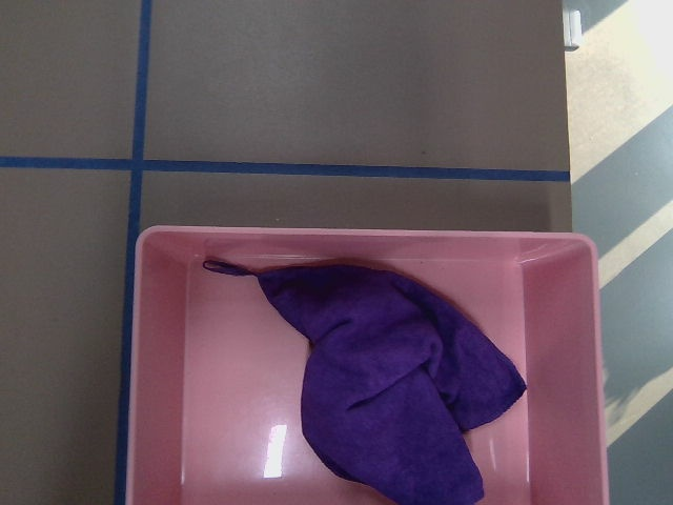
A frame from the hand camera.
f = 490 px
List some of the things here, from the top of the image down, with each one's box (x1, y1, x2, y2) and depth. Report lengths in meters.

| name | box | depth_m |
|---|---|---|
| pink plastic bin | [126, 226, 608, 505] | 0.421 |
| purple cloth | [204, 261, 526, 505] | 0.382 |

